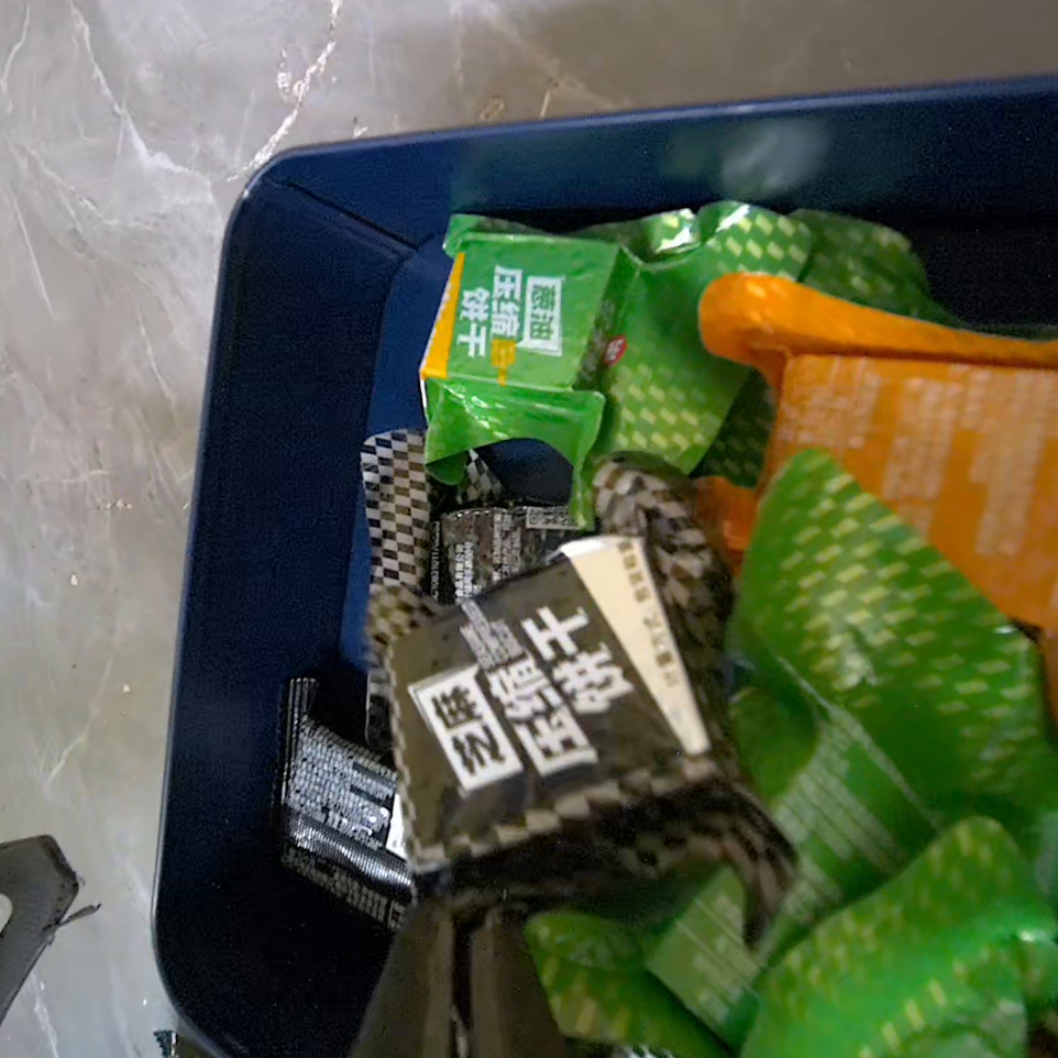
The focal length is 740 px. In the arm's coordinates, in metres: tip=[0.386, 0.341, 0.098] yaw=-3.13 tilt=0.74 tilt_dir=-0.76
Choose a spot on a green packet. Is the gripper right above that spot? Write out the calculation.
Green packet: pixel (956, 996)
Spot straight below the gripper: (660, 768)
Error right in the image ~ 0.055 m
Error up in the image ~ -0.002 m
Image right, in the arm's axes = (cos(yaw), sin(yaw)) = (cos(-3.13), sin(-3.13)) = (-1.000, -0.012)
Image up, in the arm's axes = (-sin(yaw), cos(yaw)) = (0.012, -1.000)
Move = error right * image right + error up * image up = 0.055 * (-1.000, -0.012) + (-0.002) * (0.012, -1.000) = (-0.055, 0.001) m
New position = tip + move = (0.386, 0.341) + (-0.055, 0.001) = (0.331, 0.342) m
Distance to move = sqrt((-0.055)**2 + 0.001**2) = 0.055 m
Lined up (within 0.02 m)? 0.055 >= 0.02, so no
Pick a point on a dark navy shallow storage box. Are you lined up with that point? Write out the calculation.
Dark navy shallow storage box: pixel (1051, 185)
Spot straight below the gripper: (660, 768)
Error right in the image ~ 0.068 m
Error up in the image ~ 0.099 m
Image right, in the arm's axes = (cos(yaw), sin(yaw)) = (cos(-3.13), sin(-3.13)) = (-1.000, -0.012)
Image up, in the arm's axes = (-sin(yaw), cos(yaw)) = (0.012, -1.000)
Move = error right * image right + error up * image up = 0.068 * (-1.000, -0.012) + 0.099 * (0.012, -1.000) = (-0.067, -0.100) m
New position = tip + move = (0.386, 0.341) + (-0.067, -0.100) = (0.319, 0.241) m
Distance to move = sqrt((-0.067)**2 + (-0.100)**2) = 0.120 m
Lined up (within 0.02 m)? 0.120 >= 0.02, so no
